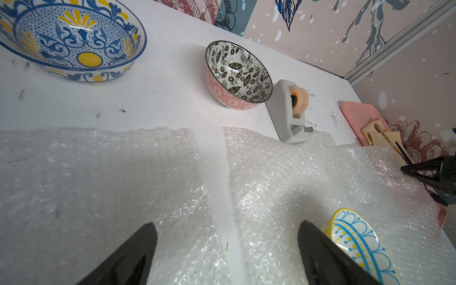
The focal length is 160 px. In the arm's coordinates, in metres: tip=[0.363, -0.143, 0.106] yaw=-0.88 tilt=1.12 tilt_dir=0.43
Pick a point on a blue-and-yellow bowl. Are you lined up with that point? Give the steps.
Blue-and-yellow bowl: pixel (83, 39)
Spot straight below the gripper: (187, 239)
Offset right in the picture ≈ -0.161 m
Offset up in the picture ≈ 0.195 m
Picture right, in the arm's axes = (cos(yaw), sin(yaw)) = (cos(-0.88), sin(-0.88)) = (0.637, -0.771)
Picture up, in the arm's axes = (-sin(yaw), cos(yaw)) = (0.771, 0.637)
Move = offset right × picture right + offset up × picture up = -0.161 × (0.637, -0.771) + 0.195 × (0.771, 0.637) = (0.048, 0.248) m
Goal = tip + move = (0.363, -0.143) + (0.048, 0.248) = (0.411, 0.105) m
Length of the move = √(0.048² + 0.248²) = 0.253 m
Lined up (within 0.02 m)? 0.253 ≥ 0.02, so no
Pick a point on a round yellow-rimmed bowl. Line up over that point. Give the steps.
Round yellow-rimmed bowl: pixel (349, 230)
Spot straight below the gripper: (187, 239)
Offset right in the picture ≈ 0.224 m
Offset up in the picture ≈ 0.012 m
Picture right, in the arm's axes = (cos(yaw), sin(yaw)) = (cos(-0.88), sin(-0.88)) = (0.637, -0.771)
Picture up, in the arm's axes = (-sin(yaw), cos(yaw)) = (0.771, 0.637)
Move = offset right × picture right + offset up × picture up = 0.224 × (0.637, -0.771) + 0.012 × (0.771, 0.637) = (0.152, -0.165) m
Goal = tip + move = (0.363, -0.143) + (0.152, -0.165) = (0.515, -0.308) m
Length of the move = √(0.152² + (-0.165)²) = 0.224 m
Lined up already (within 0.02 m)? 0.224 ≥ 0.02, so no
